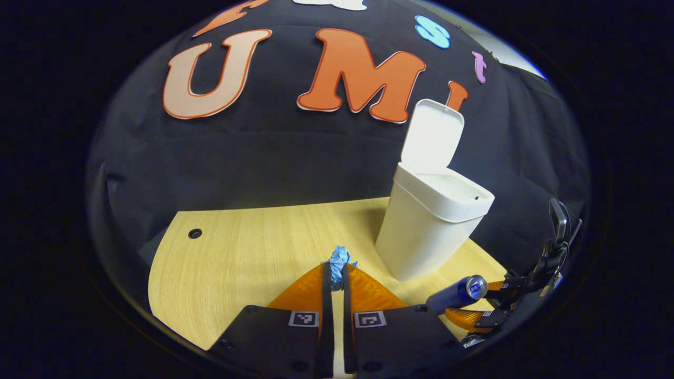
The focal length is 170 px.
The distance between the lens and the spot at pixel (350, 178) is 58.6 cm.
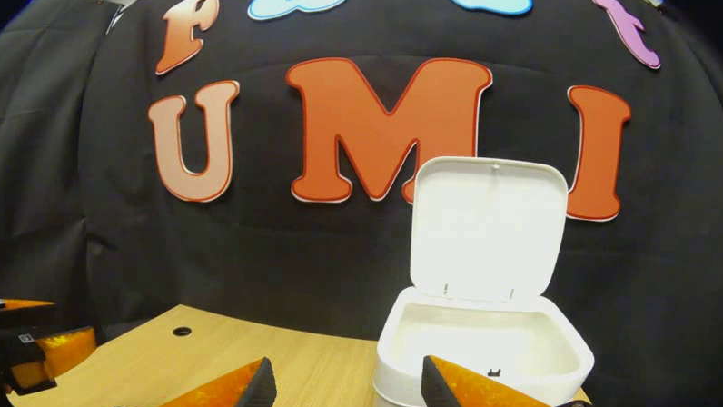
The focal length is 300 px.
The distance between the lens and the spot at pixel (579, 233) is 44.4 cm.
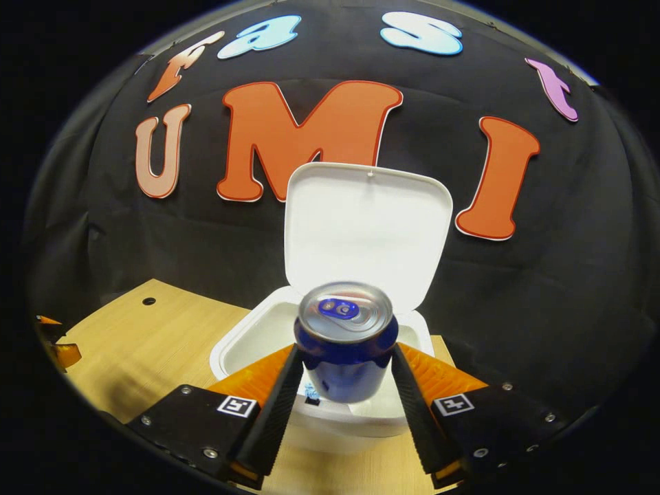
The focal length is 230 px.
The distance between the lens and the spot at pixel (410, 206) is 21.7 cm.
